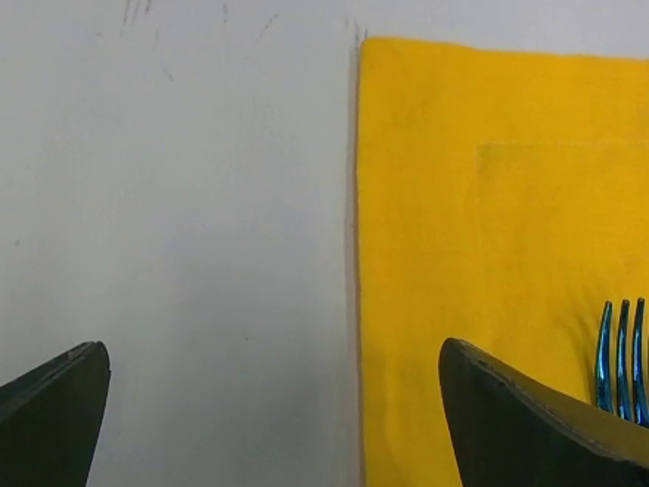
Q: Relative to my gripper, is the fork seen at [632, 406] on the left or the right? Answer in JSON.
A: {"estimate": "right"}
